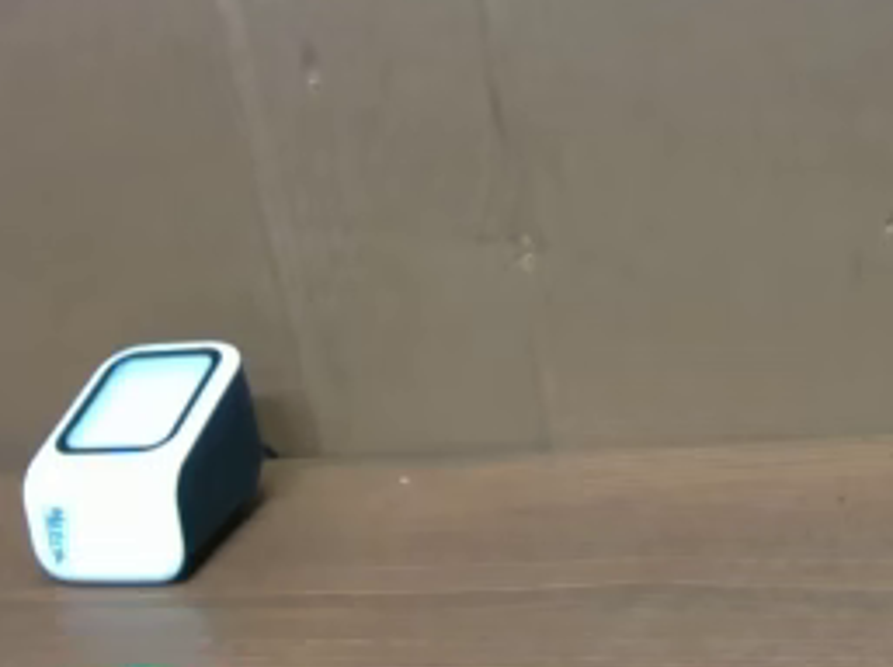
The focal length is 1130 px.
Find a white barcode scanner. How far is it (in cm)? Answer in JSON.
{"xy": [140, 488], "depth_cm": 55.6}
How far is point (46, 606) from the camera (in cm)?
57.2
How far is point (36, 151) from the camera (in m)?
0.662
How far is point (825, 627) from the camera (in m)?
0.461
